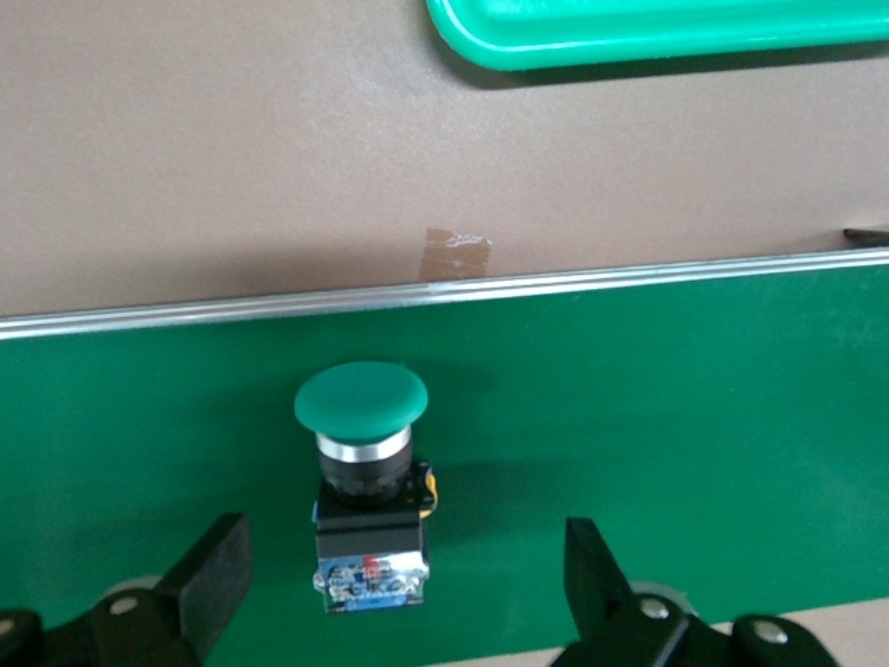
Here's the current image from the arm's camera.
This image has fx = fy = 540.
Q: Judging from the image, how far is the green tray at <495, 34> from the green-capped button at <363, 402>?
A: ~14.6 centimetres
Q: How wide is the green-capped button at <363, 402>, so I know how far to open the claw?
A: ~3.9 centimetres
Q: Find which of the green tray at <495, 34> and the green-capped button at <363, 402> lies farther from the camera.
A: The green tray
